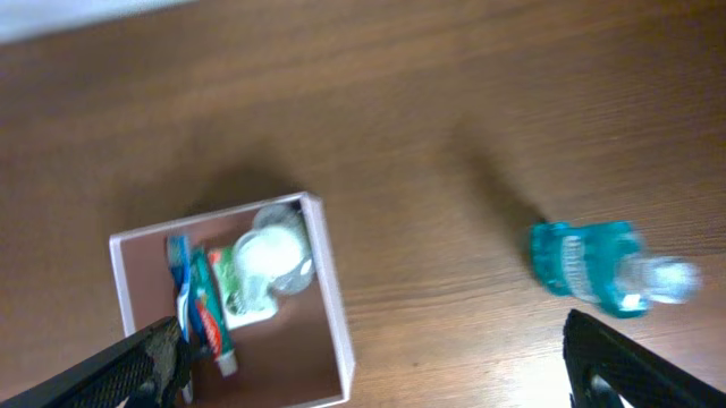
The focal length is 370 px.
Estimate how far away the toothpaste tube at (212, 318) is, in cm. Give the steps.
Physical size ≈ 14.3 cm
Edge pixels: (191, 252), (230, 374)
Size in the image = sqrt((230 - 191)^2 + (374 - 252)^2) = 128 px
Distance = focal length * physical size / size in the image = 370 * 14.3 / 128 = 41.3 cm
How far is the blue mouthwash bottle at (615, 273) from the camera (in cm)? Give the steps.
Physical size ≈ 7.4 cm
Edge pixels: (614, 222), (616, 316)
Size in the image = sqrt((616 - 614)^2 + (316 - 222)^2) = 94 px
Distance = focal length * physical size / size in the image = 370 * 7.4 / 94 = 29.1 cm
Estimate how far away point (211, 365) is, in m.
0.419
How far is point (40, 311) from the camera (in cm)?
43.9
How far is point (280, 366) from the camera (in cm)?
41.9
